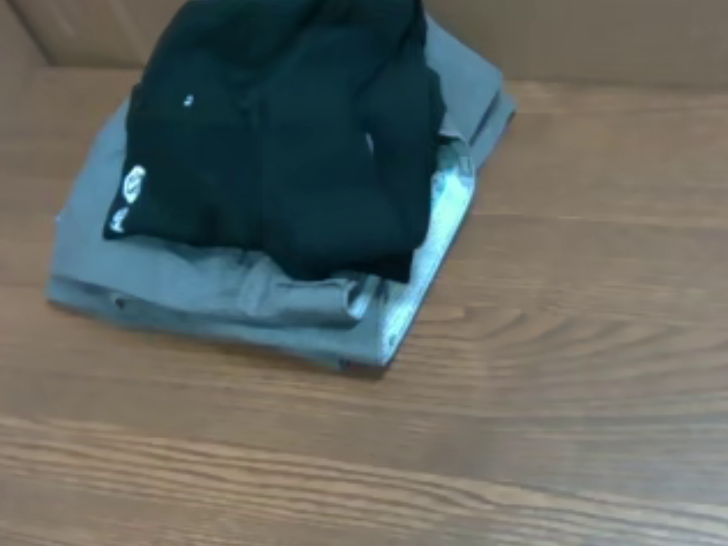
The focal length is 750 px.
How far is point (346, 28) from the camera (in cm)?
49.1
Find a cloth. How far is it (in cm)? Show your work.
Pixel: (286, 104)
Endpoints: (136, 88), (433, 152)
Size in the image = √((433 − 136)² + (152 − 88)²) = 304 px
Actual size ≈ 20.2 cm
Distance from the camera = focal length × actual size ÷ size in the image = 750 × 20.2 ÷ 304 = 49.8 cm
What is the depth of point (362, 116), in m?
0.453
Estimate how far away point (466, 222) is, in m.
0.538
